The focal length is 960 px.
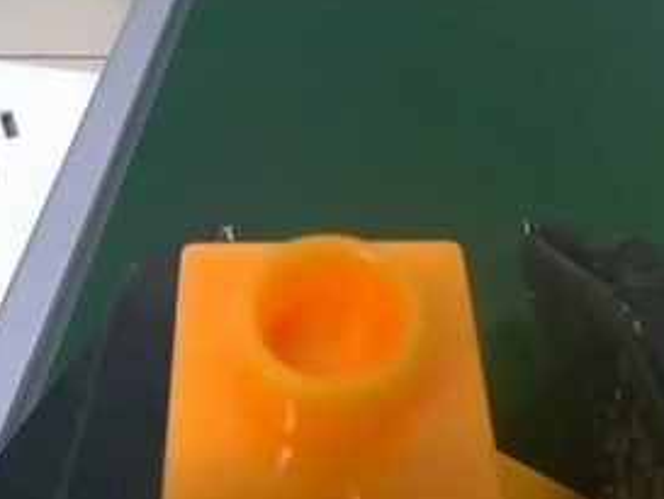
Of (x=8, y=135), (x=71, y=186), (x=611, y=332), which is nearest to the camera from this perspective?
(x=611, y=332)

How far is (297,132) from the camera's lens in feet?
0.459

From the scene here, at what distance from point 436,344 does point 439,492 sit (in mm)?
11

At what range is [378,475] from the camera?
64 mm

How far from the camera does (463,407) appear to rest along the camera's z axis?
6.8 cm

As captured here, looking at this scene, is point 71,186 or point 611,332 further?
point 71,186

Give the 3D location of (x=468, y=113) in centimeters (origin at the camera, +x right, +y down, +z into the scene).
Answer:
(2.0, -2.0, 13.9)

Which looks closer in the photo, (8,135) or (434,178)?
(434,178)

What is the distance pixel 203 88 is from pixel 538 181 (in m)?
0.051

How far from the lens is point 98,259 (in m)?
0.123

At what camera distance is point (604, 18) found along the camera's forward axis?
0.153m

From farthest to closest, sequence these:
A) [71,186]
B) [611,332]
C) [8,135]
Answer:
[8,135]
[71,186]
[611,332]

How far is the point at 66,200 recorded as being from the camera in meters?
0.128

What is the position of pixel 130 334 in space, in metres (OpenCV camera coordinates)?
(-0.016, 0.007, 0.079)

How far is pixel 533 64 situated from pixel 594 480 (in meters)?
0.079

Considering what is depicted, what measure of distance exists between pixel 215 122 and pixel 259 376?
0.078 m

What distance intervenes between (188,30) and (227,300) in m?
0.088

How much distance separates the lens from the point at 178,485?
64 mm

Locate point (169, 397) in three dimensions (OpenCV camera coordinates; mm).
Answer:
(-11, 10, 68)

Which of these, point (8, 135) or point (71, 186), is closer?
point (71, 186)

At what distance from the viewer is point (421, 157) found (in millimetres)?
143

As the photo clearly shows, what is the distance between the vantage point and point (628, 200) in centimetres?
13.1

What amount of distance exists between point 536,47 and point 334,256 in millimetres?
89
